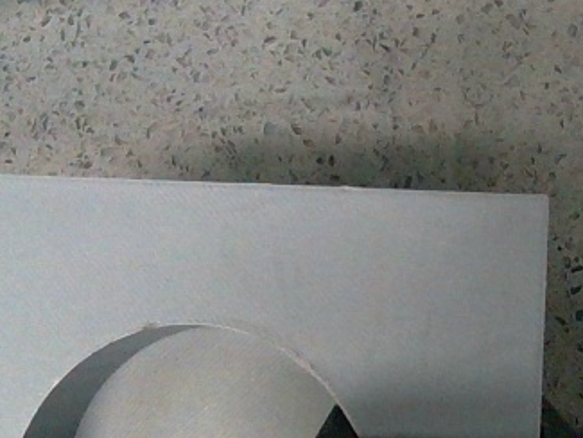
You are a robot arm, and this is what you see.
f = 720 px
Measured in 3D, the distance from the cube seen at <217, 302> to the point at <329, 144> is 9.1 cm.
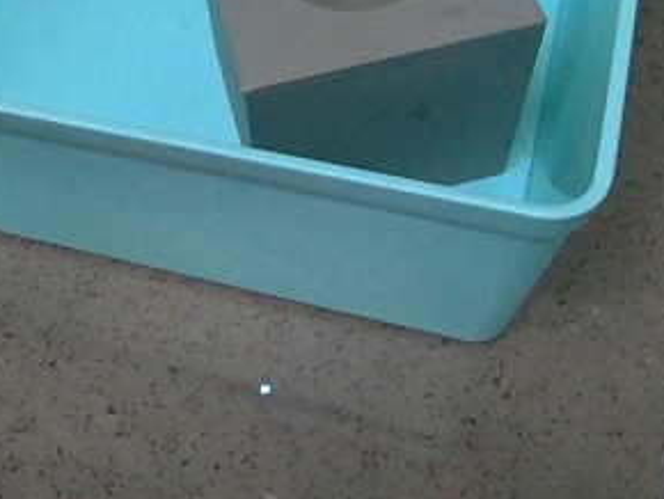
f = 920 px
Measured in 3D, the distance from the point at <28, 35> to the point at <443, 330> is 21.5 cm.
